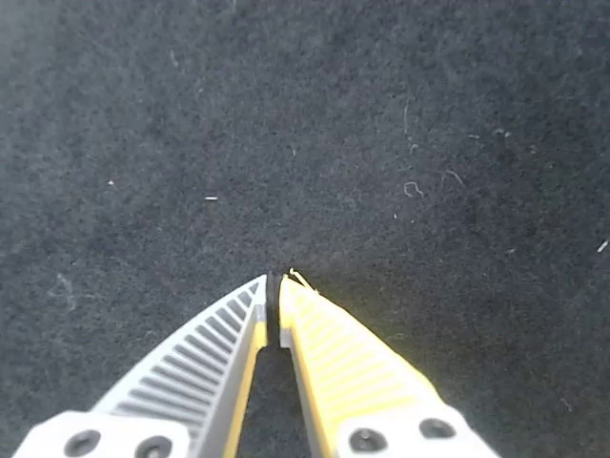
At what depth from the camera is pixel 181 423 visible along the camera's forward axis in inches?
3.06

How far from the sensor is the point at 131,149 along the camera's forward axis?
0.396ft

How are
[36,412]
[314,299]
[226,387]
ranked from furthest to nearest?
1. [36,412]
2. [314,299]
3. [226,387]

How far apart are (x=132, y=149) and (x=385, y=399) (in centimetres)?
9.1

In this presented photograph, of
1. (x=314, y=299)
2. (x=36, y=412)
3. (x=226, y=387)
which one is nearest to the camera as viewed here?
(x=226, y=387)

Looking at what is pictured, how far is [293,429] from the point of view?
14.0 centimetres

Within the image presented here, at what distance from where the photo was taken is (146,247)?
0.127 m

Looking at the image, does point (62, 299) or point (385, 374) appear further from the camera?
point (62, 299)

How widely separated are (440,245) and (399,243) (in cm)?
1.2

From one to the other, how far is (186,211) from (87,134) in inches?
1.33

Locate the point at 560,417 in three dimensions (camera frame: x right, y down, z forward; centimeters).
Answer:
(8.7, 6.3, 14.2)

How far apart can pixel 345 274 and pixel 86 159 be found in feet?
0.264

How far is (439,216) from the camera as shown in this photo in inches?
4.94

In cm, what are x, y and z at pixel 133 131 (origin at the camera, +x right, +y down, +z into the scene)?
(-4.4, -2.5, 12.0)

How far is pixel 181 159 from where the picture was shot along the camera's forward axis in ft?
0.399

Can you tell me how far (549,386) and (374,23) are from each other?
0.124m

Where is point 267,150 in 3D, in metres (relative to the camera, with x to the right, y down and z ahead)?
(-0.008, -0.020, 0.121)

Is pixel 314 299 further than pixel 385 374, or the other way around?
pixel 314 299

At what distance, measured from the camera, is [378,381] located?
0.088 meters

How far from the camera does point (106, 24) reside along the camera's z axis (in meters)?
0.113

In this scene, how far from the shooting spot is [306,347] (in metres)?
0.100

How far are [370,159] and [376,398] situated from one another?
6.4cm
